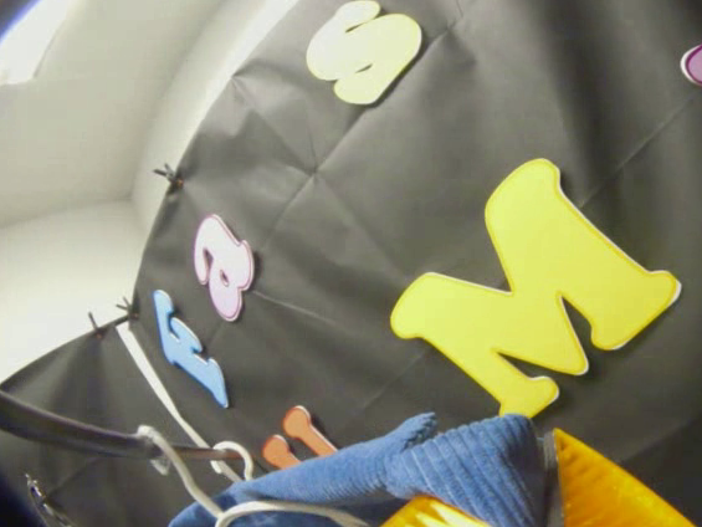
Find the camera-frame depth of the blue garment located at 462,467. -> 4 in
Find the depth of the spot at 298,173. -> 27 in
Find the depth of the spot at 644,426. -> 16 in
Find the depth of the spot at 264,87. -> 30 in
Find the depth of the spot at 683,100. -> 13 in
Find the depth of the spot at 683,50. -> 12 in
